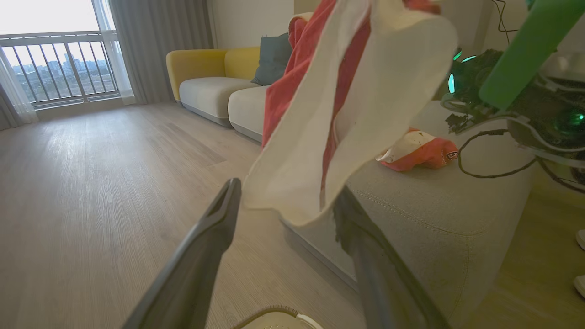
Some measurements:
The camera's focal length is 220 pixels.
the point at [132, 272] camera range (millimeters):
677
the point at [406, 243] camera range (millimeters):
401
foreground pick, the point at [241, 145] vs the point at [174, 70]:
point at [241, 145]
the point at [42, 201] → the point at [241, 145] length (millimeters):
1056
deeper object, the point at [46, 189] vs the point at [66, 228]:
point at [46, 189]
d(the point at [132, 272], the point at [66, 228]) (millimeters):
445
